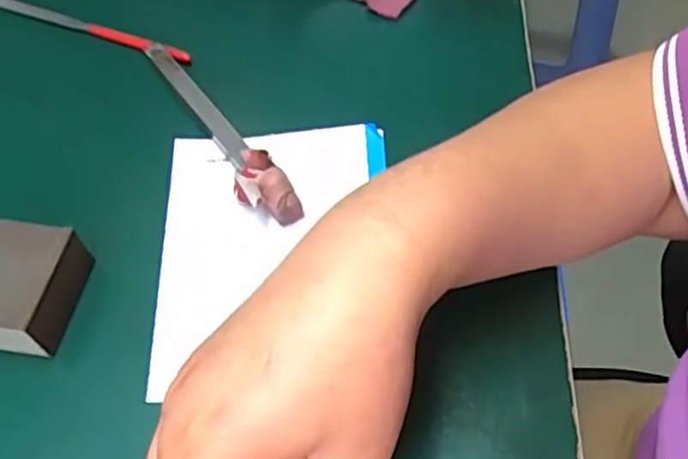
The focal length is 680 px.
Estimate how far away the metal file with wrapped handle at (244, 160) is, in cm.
33.9
